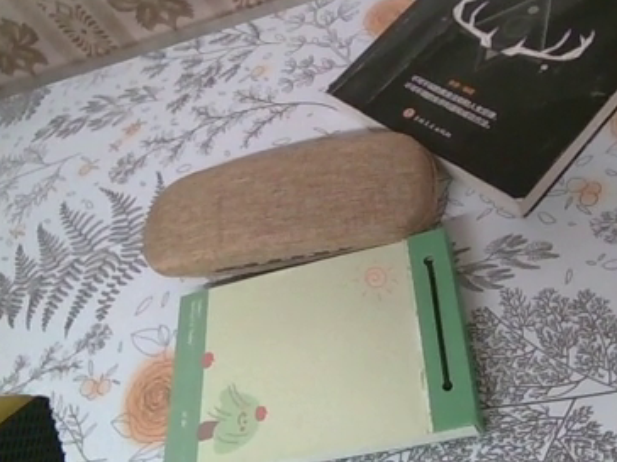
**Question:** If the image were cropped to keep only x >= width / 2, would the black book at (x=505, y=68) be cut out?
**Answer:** No

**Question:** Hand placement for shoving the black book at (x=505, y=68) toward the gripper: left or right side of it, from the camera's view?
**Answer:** Right

